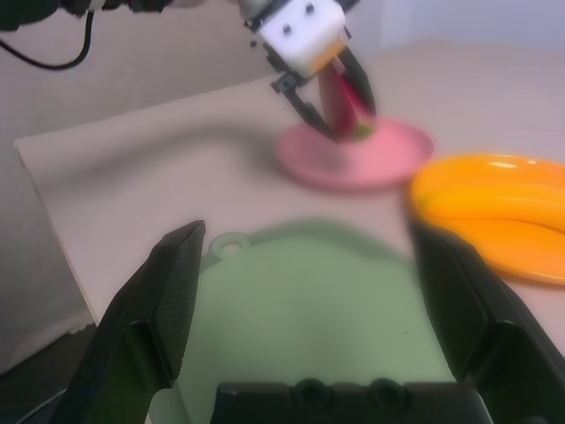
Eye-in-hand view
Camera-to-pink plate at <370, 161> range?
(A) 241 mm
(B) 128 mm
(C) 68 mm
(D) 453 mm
(D)
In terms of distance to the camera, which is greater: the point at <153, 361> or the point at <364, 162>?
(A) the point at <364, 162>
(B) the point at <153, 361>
(A)
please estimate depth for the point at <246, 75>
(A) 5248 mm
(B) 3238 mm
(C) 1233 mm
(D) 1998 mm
(C)
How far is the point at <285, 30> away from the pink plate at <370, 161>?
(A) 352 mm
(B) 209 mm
(B)
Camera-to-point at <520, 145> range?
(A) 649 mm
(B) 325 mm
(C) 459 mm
(C)
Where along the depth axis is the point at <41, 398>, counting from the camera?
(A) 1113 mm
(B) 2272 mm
(A)
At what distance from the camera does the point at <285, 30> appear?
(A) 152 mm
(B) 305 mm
(B)
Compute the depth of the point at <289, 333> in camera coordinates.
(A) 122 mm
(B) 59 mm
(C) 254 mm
(C)
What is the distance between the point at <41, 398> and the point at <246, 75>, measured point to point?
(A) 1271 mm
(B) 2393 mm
(A)
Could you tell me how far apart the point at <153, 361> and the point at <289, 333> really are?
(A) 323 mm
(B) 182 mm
(B)
